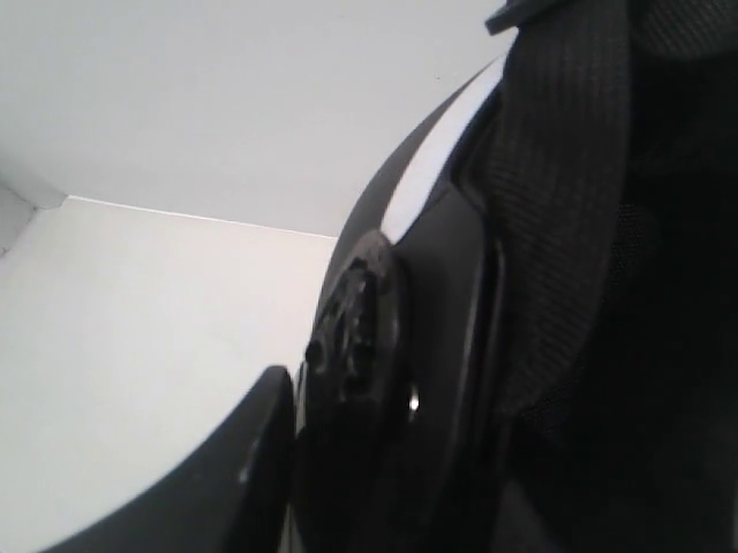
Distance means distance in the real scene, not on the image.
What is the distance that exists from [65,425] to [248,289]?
523 mm

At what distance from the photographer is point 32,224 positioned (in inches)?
56.91

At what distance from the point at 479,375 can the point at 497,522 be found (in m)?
0.018

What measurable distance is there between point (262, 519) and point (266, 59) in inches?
23.73

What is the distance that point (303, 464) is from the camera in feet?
0.321

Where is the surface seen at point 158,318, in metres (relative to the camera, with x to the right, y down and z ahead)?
(-0.442, 0.140, 1.208)

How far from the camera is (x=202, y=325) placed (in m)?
1.156

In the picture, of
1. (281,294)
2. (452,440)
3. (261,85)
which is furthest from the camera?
(281,294)

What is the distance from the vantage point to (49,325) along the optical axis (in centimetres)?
133.2

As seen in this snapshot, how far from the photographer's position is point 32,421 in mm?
1275

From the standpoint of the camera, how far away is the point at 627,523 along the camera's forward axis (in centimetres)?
6.3

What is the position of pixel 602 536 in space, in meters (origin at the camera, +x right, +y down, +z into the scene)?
(0.025, 0.030, 0.060)

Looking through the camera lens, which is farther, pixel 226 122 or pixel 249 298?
pixel 249 298

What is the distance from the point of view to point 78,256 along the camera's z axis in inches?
53.26

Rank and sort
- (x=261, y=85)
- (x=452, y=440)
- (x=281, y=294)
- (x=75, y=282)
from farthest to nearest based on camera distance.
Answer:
1. (x=75, y=282)
2. (x=281, y=294)
3. (x=261, y=85)
4. (x=452, y=440)

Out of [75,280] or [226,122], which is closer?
[226,122]

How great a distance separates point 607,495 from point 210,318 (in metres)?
1.140

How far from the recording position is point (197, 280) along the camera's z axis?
1185mm

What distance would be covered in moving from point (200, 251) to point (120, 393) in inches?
13.44

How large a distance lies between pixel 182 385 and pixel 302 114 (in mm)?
697

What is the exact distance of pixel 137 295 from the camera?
49.14 inches

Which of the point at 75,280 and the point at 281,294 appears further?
the point at 75,280

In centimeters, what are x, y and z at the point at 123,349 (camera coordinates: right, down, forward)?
(-52.2, 20.9, 122.9)
